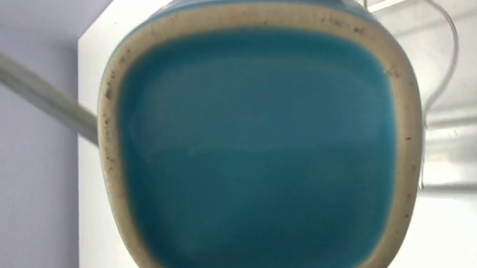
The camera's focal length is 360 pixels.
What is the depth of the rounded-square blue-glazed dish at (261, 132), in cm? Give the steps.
Physical size ≈ 5.7 cm
Edges: (99, 140), (421, 140)
Apparent size = 421 - 99 = 322 px
Distance = focal length × physical size / apparent size = 360 × 5.7 / 322 = 6.4 cm
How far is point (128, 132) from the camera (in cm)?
6.5
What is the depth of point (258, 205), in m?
0.07
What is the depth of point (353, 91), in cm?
6.3
